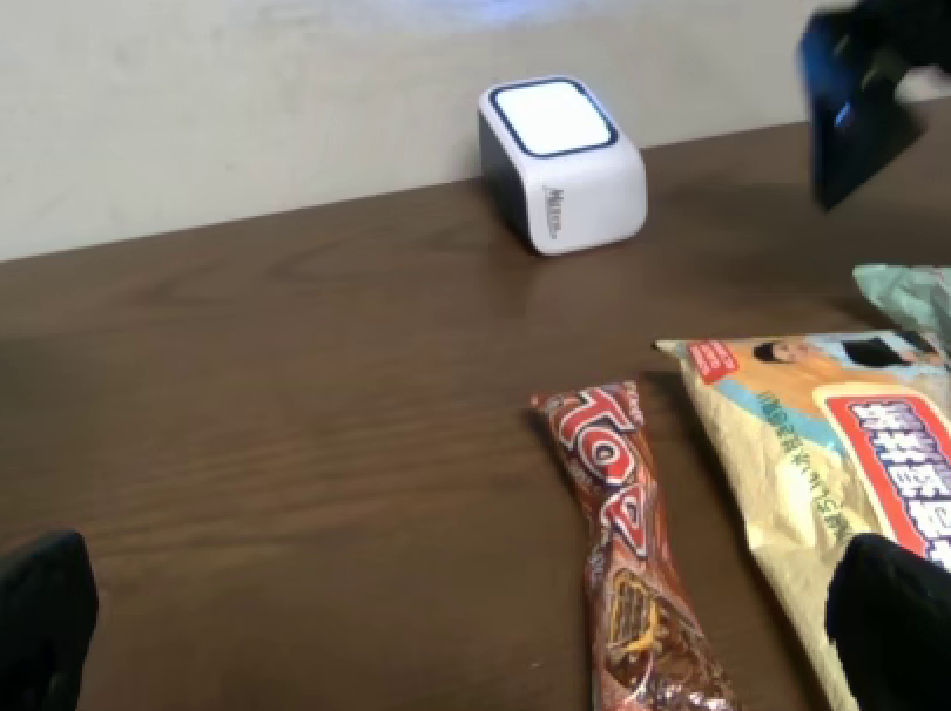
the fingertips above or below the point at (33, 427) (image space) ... below
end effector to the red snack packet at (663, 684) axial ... 8.8 cm
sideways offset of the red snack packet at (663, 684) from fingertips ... right 6.4 cm
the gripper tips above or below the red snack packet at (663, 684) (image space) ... above
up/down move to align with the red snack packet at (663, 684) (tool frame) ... down 13.6 cm
